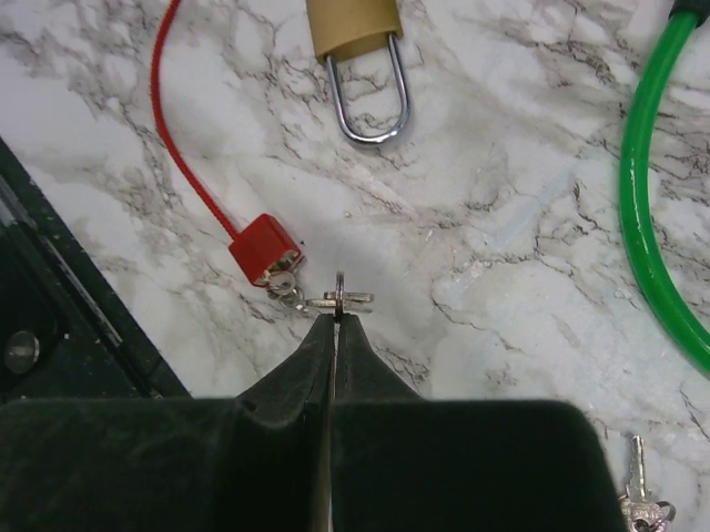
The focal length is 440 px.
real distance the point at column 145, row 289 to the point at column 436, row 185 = 204 mm
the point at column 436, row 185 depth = 253 mm
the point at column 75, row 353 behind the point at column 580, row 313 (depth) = 81 mm
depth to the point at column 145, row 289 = 295 mm
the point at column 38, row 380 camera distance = 305 mm
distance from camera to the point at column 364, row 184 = 265 mm
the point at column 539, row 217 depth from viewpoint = 235 mm
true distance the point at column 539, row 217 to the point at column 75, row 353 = 316 mm
